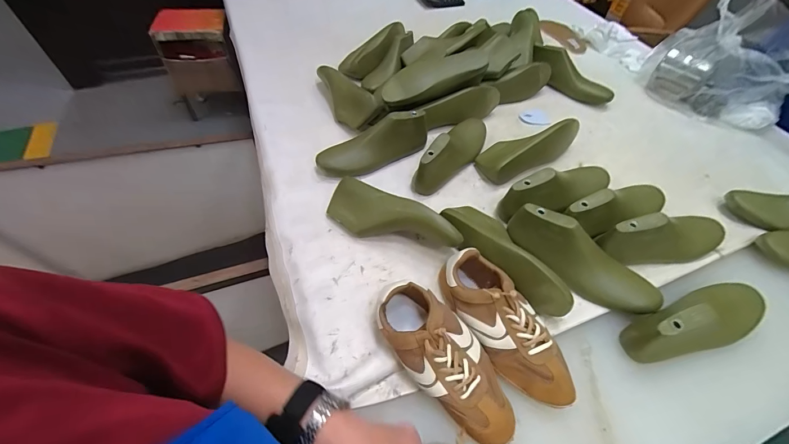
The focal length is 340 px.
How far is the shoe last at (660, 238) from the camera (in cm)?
62.0
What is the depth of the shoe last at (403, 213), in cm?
61.8
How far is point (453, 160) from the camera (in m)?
0.701
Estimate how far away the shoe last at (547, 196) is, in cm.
68.2
